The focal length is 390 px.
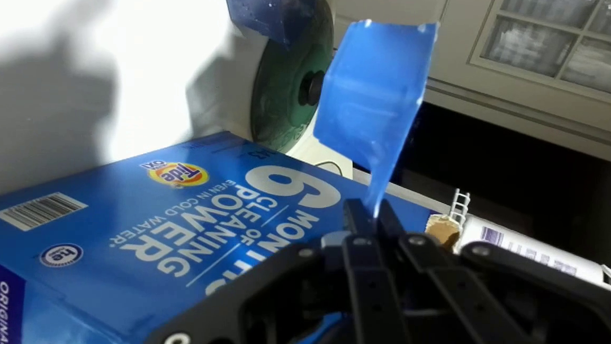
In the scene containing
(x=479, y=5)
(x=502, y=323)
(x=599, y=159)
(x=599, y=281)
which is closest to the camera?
(x=502, y=323)

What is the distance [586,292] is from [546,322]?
1.2 centimetres

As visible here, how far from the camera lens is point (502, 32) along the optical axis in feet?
5.085

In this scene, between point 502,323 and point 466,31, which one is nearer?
point 502,323

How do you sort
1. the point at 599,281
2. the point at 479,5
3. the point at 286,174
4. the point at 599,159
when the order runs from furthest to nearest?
the point at 599,159 > the point at 479,5 > the point at 599,281 > the point at 286,174

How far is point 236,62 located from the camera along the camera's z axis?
41.6 cm

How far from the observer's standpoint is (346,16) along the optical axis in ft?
5.598

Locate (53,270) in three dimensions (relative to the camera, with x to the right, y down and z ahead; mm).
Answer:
(-122, 48, 185)

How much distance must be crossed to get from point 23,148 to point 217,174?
136mm

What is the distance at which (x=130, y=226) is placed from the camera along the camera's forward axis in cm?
23.1

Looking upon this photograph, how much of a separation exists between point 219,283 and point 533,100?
5.819ft

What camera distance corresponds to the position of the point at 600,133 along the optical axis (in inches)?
62.28

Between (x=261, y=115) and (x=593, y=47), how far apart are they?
1.524m

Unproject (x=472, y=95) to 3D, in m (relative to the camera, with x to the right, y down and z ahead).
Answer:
(0.730, -0.335, 1.727)

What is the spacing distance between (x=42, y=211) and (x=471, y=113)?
5.950 feet

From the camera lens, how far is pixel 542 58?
60.75 inches

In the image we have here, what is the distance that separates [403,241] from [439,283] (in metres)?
0.031

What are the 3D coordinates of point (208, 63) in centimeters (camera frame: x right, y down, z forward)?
(-9.3, -10.4, 37.3)

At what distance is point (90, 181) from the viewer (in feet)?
0.882

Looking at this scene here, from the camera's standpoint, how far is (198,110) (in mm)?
386

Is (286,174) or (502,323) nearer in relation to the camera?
(502,323)

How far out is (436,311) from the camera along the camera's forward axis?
97mm

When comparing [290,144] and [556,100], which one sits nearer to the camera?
[290,144]
